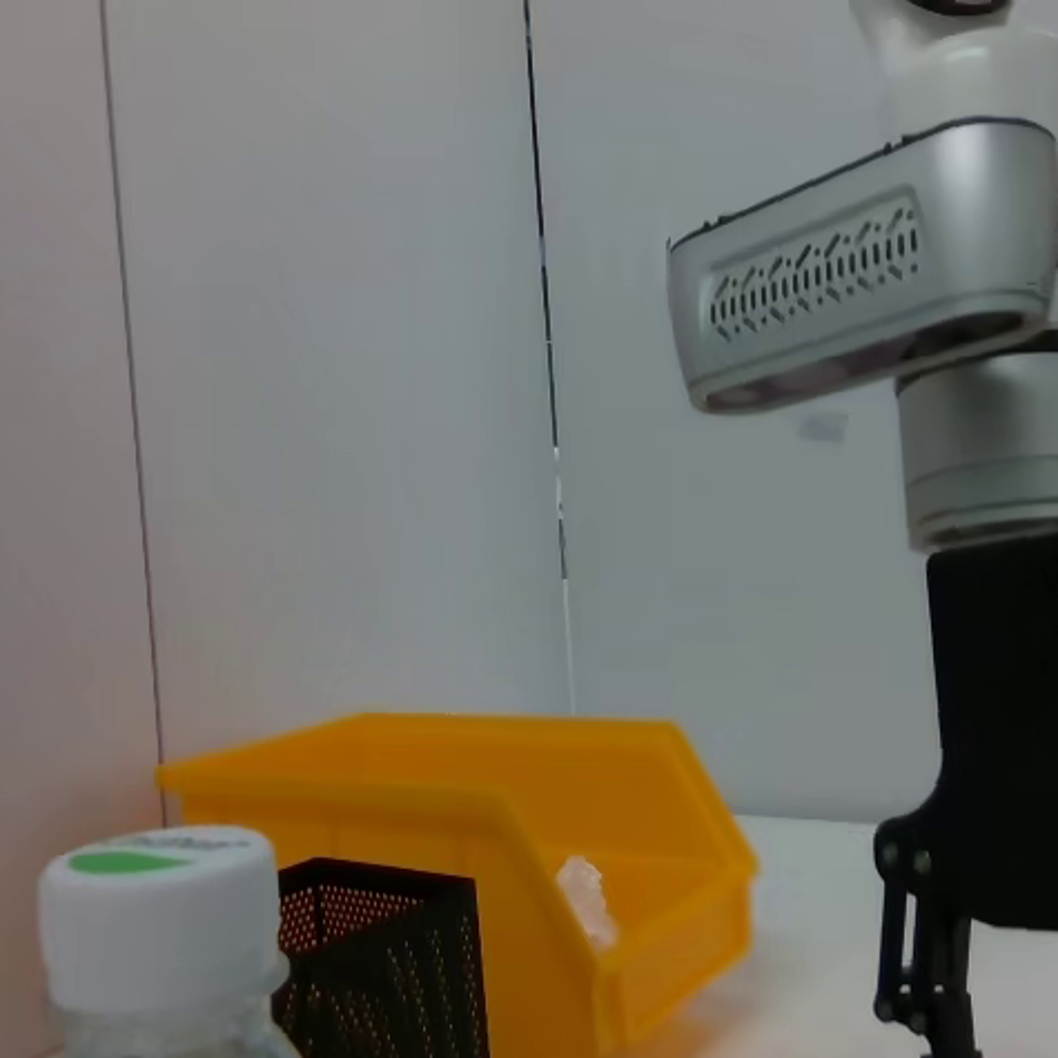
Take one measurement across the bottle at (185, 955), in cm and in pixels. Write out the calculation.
True size ≈ 3.0 cm
Opposite edges: (46, 975), (278, 942)
Apparent size = √((278 − 46)² + (975 − 942)²) = 234 px
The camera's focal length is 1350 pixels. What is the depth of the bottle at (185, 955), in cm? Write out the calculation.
Distance = focal length × true size ÷ apparent size = 1350 × 3.0 ÷ 234 = 17.3 cm
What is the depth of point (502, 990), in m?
0.49
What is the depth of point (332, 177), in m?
0.78
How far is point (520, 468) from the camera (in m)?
0.94
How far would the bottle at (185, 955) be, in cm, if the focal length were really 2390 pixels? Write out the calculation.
Distance = focal length × true size ÷ apparent size = 2390 × 3.0 ÷ 234 = 30.6 cm
